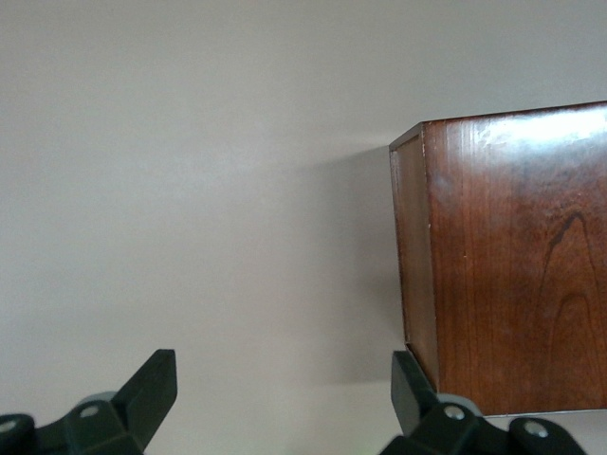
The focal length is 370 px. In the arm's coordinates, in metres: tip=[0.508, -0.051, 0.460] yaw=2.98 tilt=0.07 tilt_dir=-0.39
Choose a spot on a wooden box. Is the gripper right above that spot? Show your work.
Wooden box: pixel (500, 193)
Where the gripper would land: (318, 248)
Gap right in the image ~ 0.204 m
Gap up in the image ~ 0.083 m
Image right, in the arm's axes = (cos(yaw), sin(yaw)) = (cos(2.98), sin(2.98)) = (-0.987, 0.161)
Image up, in the arm's axes = (-sin(yaw), cos(yaw)) = (-0.161, -0.987)
Move = gap right * image right + gap up * image up = 0.204 * (-0.987, 0.161) + 0.083 * (-0.161, -0.987) = (-0.215, -0.049) m
New position = tip + move = (0.508, -0.051) + (-0.215, -0.049) = (0.293, -0.100) m
Length of the move = sqrt((-0.215)**2 + (-0.049)**2) = 0.221 m
Lined up (within 0.02 m)? 0.221 >= 0.02, so no
